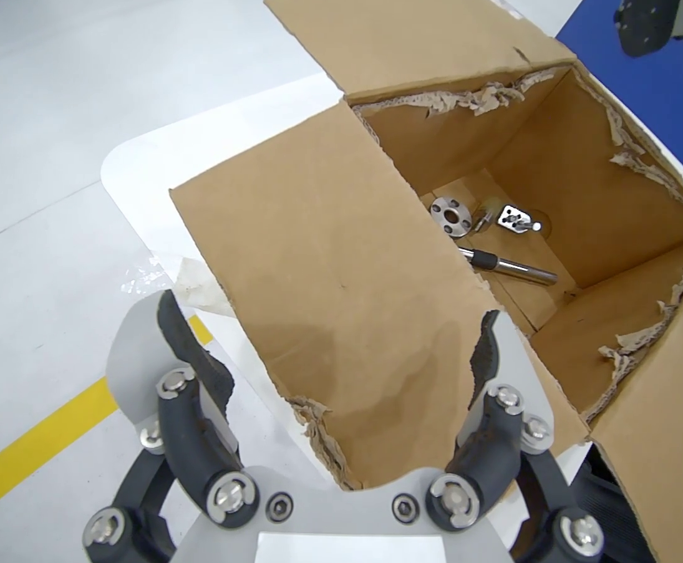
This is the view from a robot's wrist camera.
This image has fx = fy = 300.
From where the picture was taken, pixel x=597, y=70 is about 35 in away.
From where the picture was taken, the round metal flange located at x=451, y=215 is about 14 in away.
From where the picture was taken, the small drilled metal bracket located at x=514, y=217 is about 15 in away.
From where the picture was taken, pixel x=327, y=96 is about 17 in away.
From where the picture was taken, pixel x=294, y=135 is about 7 in away.
